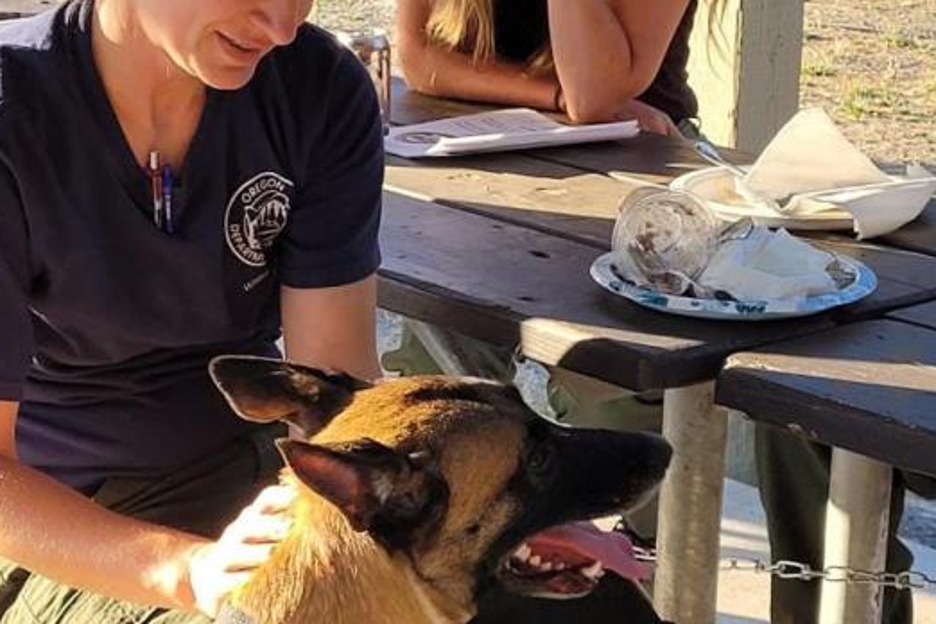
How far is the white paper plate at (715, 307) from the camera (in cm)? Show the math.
Edge pixels: (598, 287), (876, 287)
Physical size ≈ 34.3 cm
Size in the image = 876 - 598 = 278 px
Focal length ≈ 2340 px
Distance from the camera = focal length · physical size / size in the image = 2340 · 34.3 / 278 = 288.7 cm
